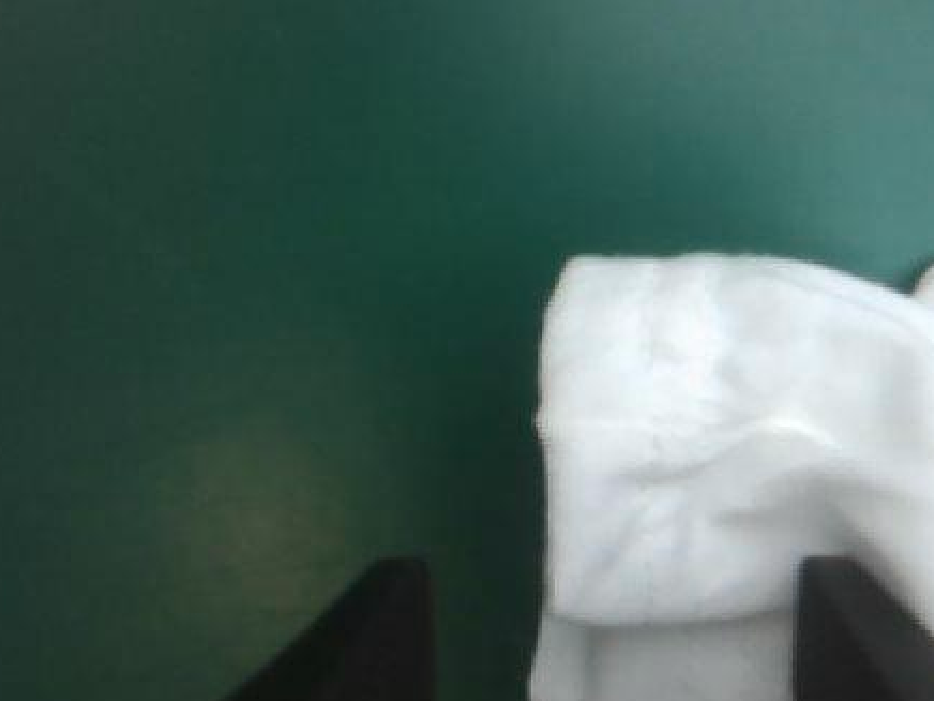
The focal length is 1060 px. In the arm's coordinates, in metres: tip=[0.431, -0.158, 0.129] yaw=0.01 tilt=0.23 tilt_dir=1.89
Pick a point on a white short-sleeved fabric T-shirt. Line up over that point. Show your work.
White short-sleeved fabric T-shirt: at (748, 515)
Where the gripper would land: (627, 613)
Gap right in the picture ≈ 0.014 m
Gap up in the picture ≈ 0.012 m
Picture right, in the arm's axes = (cos(yaw), sin(yaw)) = (cos(0.01), sin(0.01)) = (1.000, 0.010)
Picture up, in the arm's axes = (-sin(yaw), cos(yaw)) = (-0.010, 1.000)
Move = gap right · picture right + gap up · picture up = 0.014 · (1.000, 0.010) + 0.012 · (-0.010, 1.000) = (0.014, 0.012) m
Target = tip + move = (0.431, -0.158) + (0.014, 0.012) = (0.445, -0.146) m
Length of the move = √(0.014² + 0.012²) = 0.018 m
Lined up already (within 0.02 m)? 0.018 < 0.02, so yes
